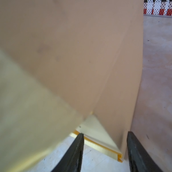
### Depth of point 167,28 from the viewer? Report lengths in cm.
25.0 cm

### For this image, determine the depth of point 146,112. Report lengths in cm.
15.6 cm

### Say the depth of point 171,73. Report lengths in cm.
17.2 cm

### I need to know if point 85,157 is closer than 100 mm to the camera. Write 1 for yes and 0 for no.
0

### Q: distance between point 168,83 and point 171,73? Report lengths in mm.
28 mm

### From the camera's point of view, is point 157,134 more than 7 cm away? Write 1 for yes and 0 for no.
1

